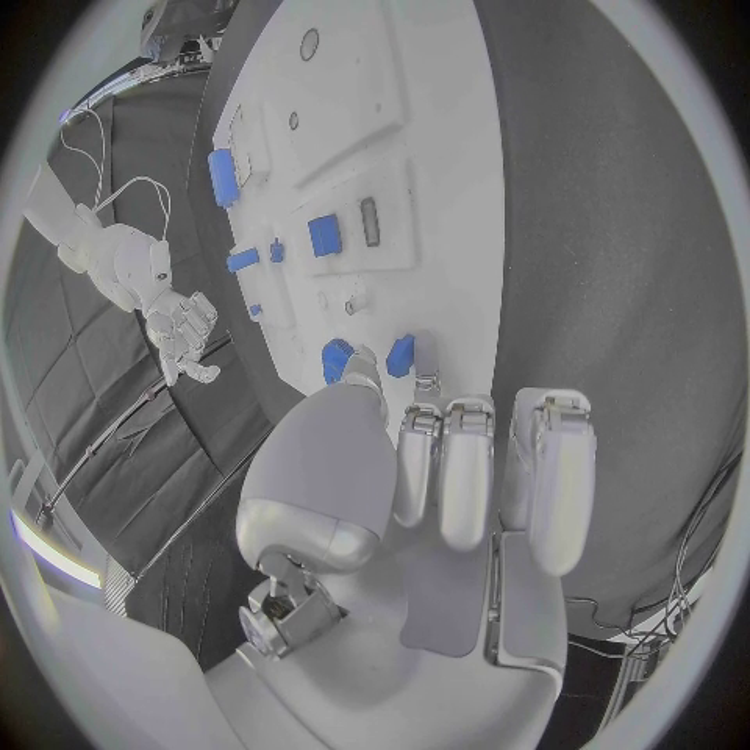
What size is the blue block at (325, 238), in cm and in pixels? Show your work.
Actual size: about 2.1 cm
Edges: (321, 218), (328, 253)
Apparent size = sqrt((328 - 321)^2 + (253 - 218)^2) = 36 px
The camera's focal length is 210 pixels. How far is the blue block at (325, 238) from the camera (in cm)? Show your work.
Depth = focal length * actual size / apparent size = 210 * 2.1 / 36 = 12.2 cm
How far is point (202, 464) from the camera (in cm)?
88.9
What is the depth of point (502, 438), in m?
0.138
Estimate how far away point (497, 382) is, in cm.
12.5
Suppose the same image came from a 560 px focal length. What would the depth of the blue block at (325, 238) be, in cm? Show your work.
Depth = focal length * actual size / apparent size = 560 * 2.1 / 36 = 32.7 cm
